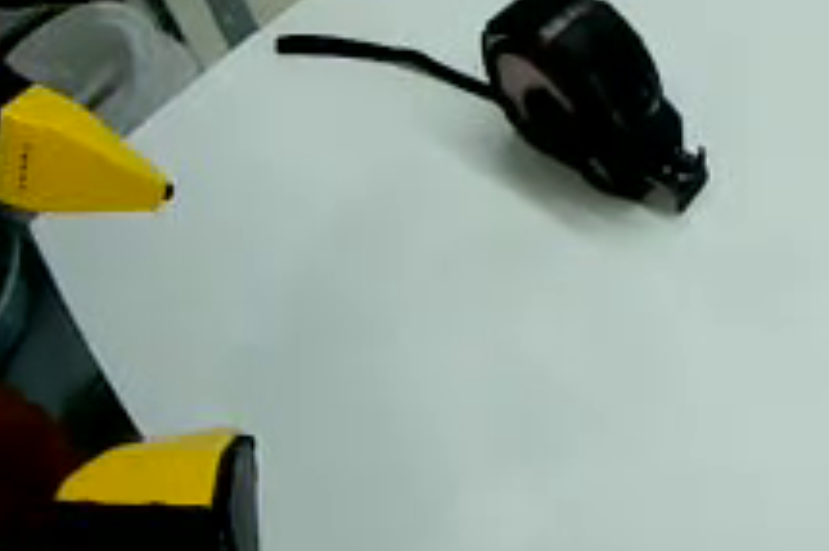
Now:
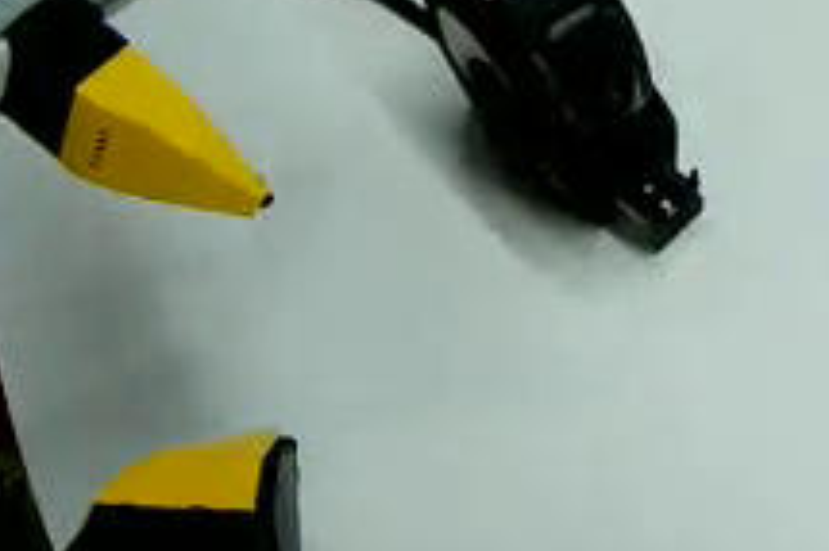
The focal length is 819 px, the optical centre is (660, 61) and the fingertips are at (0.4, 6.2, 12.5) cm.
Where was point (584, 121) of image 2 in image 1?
[624, 121]
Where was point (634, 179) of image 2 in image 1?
[657, 162]
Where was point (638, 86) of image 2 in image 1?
[654, 93]
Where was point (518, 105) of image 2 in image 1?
[575, 117]
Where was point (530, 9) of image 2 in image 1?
[580, 44]
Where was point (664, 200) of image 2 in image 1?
[680, 174]
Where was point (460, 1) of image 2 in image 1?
[524, 46]
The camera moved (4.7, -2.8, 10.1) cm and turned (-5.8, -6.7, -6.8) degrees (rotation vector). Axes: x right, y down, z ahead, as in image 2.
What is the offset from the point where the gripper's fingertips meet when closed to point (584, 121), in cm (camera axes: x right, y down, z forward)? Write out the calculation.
In image 1: (624, 121)
Lens distortion: small
Without the rotation = (624, 121) rotated by (5.8, 6.7, 6.8) degrees = (718, 39)
Parallax in x = 718 − 584 = 134 px
Pixels from centre = 718 − 660 = 58 px
Depth = (focal length × move right − pixels from centre × move ahead) / parallax = (819 × 4.7 − 58 × 10.1) / 134 = (3849.3 − 585.8) / 134 = 3263.5 / 134 = 24.4 cm
Right of the camera = (x − centre x) × depth / focal length = (584 − 660) × 24.4 / 819 = -2.3 cm
Down from the camera = (y − centre y) × depth / focal length = (121 − 61) × 24.4 / 819 = 1.8 cm
Offset = (right, down, depth) − fingertips = (-2.3, 1.8, 24.4) − (0.4, 6.2, 12.5) = (-2.7, -4.4, 11.9) cm
Would closing now pinch that exact spot? no
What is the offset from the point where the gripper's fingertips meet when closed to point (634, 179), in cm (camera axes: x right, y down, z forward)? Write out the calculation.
In image 1: (657, 162)
Lens distortion: small
Without the rotation = (657, 162) rotated by (5.8, 6.7, 6.8) degrees = (746, 84)
Parallax in x = 746 − 634 = 112 px
Pixels from centre = 746 − 660 = 86 px
Depth = (focal length × move right − pixels from centre × move ahead) / parallax = (819 × 4.7 − 86 × 10.1) / 112 = (3849.3 − 868.6) / 112 = 2980.7 / 112 = 26.6 cm
Right of the camera = (x − centre x) × depth / focal length = (634 − 660) × 26.6 / 819 = -0.8 cm
Down from the camera = (y − centre y) × depth / focal length = (179 − 61) × 26.6 / 819 = 3.8 cm
Offset = (right, down, depth) − fingertips = (-0.8, 3.8, 26.6) − (0.4, 6.2, 12.5) = (-1.2, -2.4, 14.1) cm
Would closing now pinch that exact spot? no
